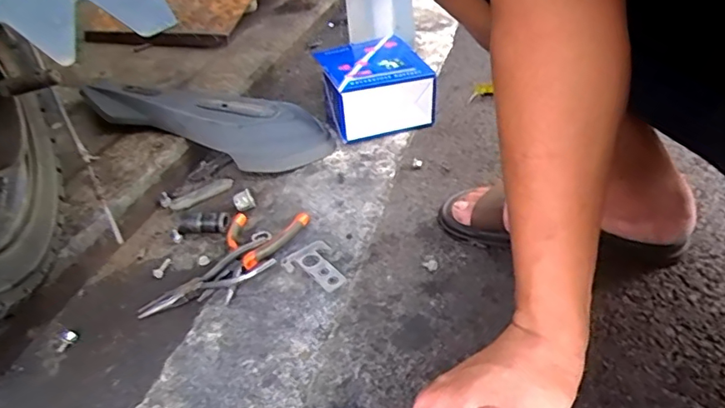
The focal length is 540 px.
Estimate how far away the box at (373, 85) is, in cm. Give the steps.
Edges: (326, 98), (436, 74)
Real size ≈ 18.7 cm
Size in pixels = √((436 - 326)² + (98 - 74)²) = 113 px
Depth = focal length · real size / size in pixels = 540 · 18.7 / 113 = 89.4 cm
